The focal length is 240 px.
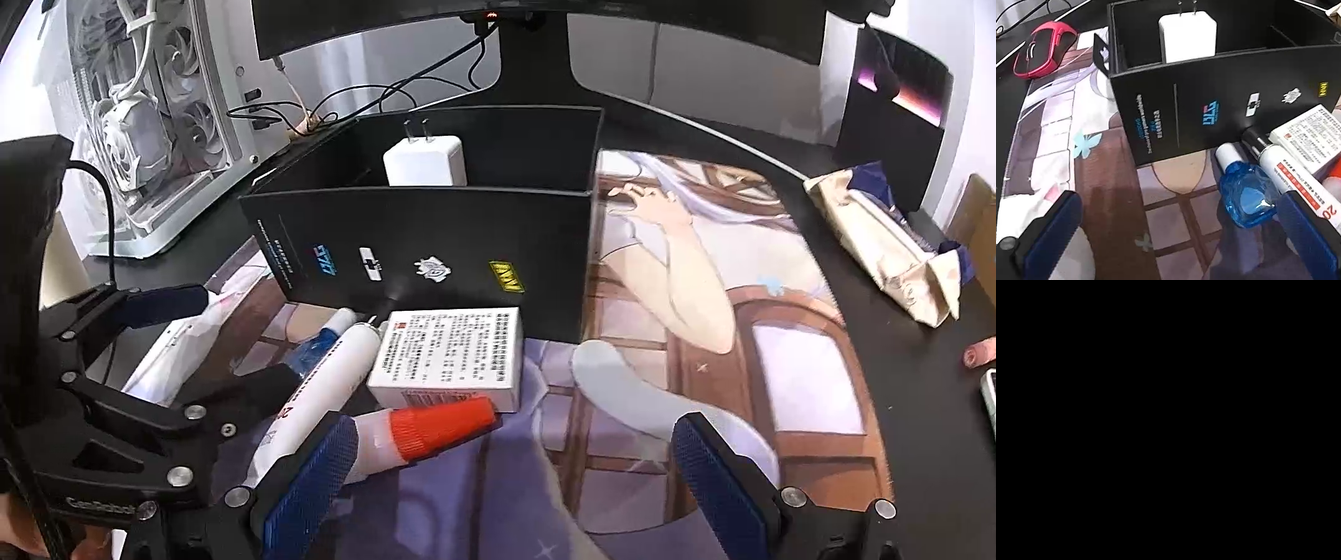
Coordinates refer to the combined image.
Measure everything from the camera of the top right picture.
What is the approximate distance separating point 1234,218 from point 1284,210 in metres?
0.029

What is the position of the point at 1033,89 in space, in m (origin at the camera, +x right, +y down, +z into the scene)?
(-0.151, -0.054, 0.228)

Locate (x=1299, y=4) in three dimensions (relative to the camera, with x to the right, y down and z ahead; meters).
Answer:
(0.121, -0.125, 0.169)

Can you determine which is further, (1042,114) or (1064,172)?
(1042,114)

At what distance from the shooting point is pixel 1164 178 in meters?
0.152

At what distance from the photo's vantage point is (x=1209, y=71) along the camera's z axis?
11.4 centimetres

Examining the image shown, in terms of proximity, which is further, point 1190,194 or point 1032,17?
point 1032,17

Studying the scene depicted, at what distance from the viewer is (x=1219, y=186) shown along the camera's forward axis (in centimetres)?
14.2

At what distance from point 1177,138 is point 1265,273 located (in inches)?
3.82

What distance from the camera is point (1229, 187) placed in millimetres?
131

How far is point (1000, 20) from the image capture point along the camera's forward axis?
1.344 feet

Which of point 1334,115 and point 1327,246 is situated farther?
point 1334,115

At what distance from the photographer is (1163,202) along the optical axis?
141 mm

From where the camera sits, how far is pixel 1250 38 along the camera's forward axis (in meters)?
0.230

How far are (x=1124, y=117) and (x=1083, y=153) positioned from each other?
0.214 ft

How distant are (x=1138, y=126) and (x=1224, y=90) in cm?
5.1

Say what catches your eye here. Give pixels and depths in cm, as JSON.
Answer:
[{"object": "red mouse", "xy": [1043, 53], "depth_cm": 22.6}, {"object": "white tube", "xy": [1301, 184], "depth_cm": 10.8}, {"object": "small blue bottle", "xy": [1245, 195], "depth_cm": 12.3}, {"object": "black open box", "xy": [1232, 95], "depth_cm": 12.9}, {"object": "white charger", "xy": [1186, 37], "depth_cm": 18.2}, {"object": "white carton", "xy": [1312, 133], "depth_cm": 14.1}]

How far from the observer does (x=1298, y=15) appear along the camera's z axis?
17.7cm
